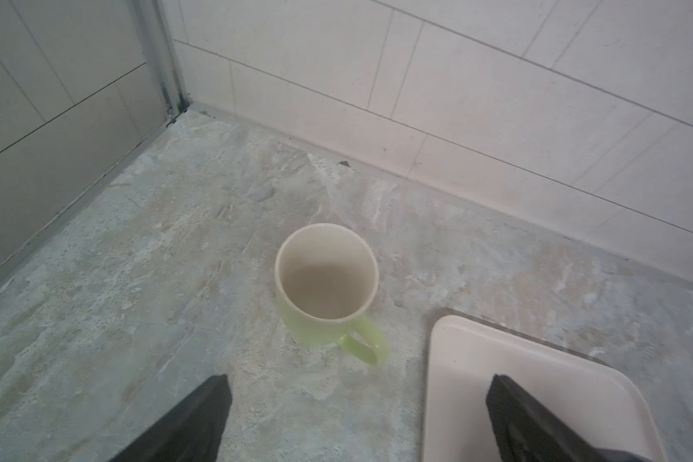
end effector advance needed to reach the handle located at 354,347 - 0.13m
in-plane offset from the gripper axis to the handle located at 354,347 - 0.01m left; 0.13m down
